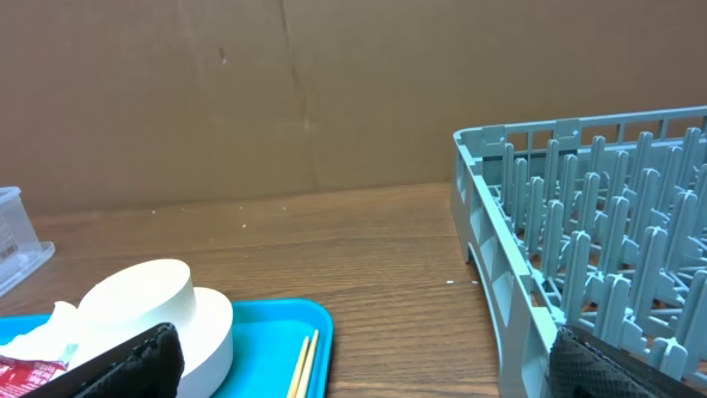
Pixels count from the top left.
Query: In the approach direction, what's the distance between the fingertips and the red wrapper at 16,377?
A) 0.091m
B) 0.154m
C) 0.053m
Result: B) 0.154m
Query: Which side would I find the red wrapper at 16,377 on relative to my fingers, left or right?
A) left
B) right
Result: A) left
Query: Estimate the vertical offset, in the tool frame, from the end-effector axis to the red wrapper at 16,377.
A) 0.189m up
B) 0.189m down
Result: B) 0.189m down
